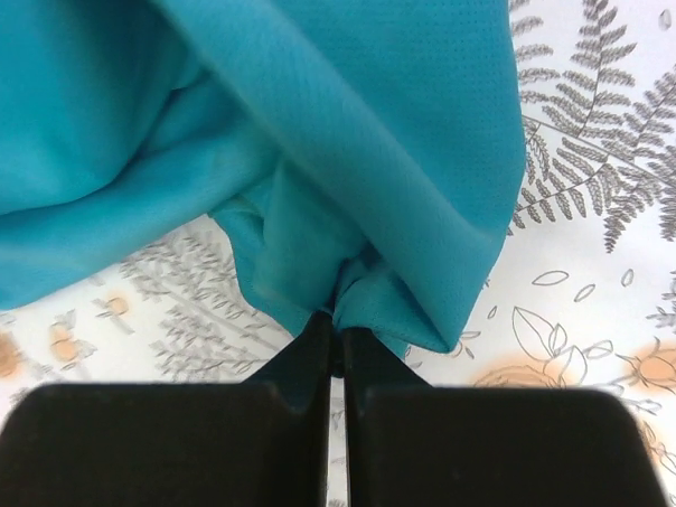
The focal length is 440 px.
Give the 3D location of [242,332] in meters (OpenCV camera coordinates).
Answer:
(-0.042, 0.035, 0.192)

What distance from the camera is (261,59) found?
0.375 ft

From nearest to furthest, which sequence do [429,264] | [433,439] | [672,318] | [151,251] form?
1. [433,439]
2. [429,264]
3. [672,318]
4. [151,251]

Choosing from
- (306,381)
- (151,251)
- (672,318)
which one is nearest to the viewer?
(306,381)

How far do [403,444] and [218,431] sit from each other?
0.013 m

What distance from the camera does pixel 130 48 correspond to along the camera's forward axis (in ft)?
0.487

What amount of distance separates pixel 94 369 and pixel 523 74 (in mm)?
225

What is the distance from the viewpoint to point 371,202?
12.8cm

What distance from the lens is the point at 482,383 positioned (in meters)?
0.177

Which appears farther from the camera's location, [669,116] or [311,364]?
[669,116]

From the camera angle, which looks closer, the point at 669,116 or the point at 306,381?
the point at 306,381

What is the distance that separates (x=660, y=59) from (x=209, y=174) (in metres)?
0.154

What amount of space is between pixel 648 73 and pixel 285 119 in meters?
0.117

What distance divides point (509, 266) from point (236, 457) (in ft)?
0.491

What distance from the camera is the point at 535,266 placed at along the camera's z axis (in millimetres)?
161

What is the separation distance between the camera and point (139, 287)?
0.641 ft

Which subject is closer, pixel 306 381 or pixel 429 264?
pixel 306 381

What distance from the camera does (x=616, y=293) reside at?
158mm

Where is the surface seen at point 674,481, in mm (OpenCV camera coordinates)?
(135, 92, 174)

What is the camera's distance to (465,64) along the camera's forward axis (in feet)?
0.411

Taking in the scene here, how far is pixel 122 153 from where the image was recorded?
162 mm

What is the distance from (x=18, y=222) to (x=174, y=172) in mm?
68

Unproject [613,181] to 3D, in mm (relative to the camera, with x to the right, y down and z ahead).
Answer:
(94, -25, 148)
